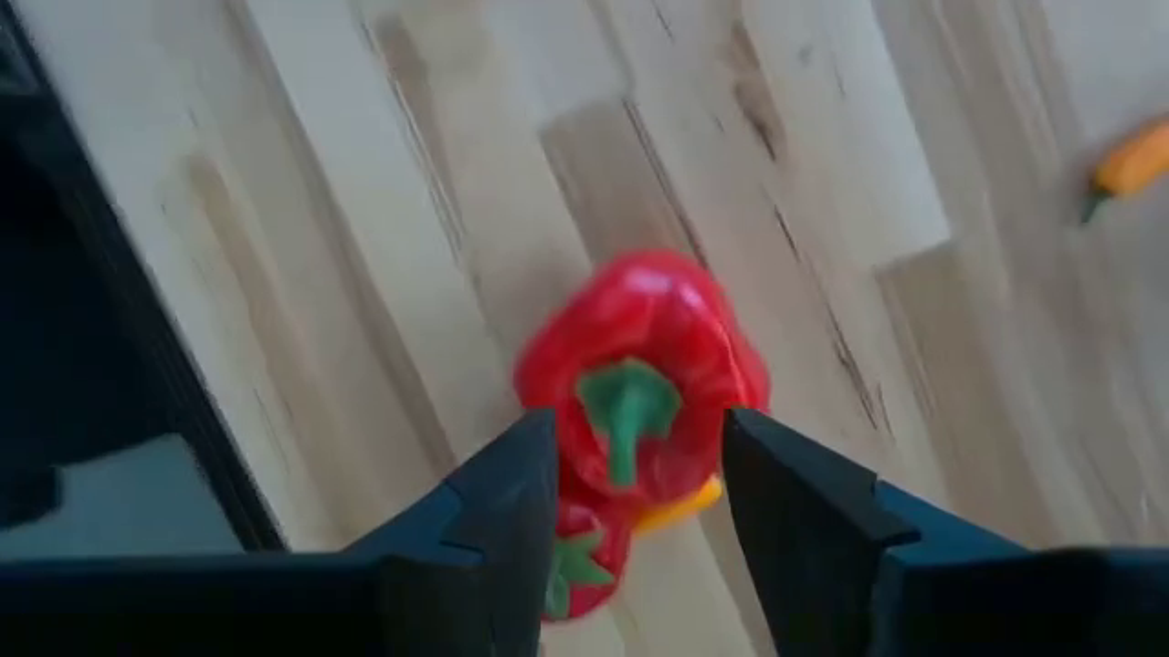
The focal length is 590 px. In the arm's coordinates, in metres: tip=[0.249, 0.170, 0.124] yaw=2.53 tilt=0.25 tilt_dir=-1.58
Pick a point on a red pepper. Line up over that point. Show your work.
Red pepper: at (640, 362)
Going straight down, the gripper lands at: (662, 364)
Gap right in the image: about -0.006 m
Gap up in the image: about 0.000 m
Image right, in the arm's axes = (cos(yaw), sin(yaw)) = (cos(2.53), sin(2.53)) = (-0.819, 0.574)
Image up, in the arm's axes = (-sin(yaw), cos(yaw)) = (-0.574, -0.819)
Move = gap right * image right + gap up * image up = -0.006 * (-0.819, 0.574) + 0.000 * (-0.574, -0.819) = (0.005, -0.003) m
Goal = tip + move = (0.249, 0.170) + (0.005, -0.003) = (0.254, 0.167) m
Distance to move = sqrt(0.005^2 + (-0.003)^2) = 0.006 m
Already lined up (within 0.02 m)? 0.006 < 0.02, so yes
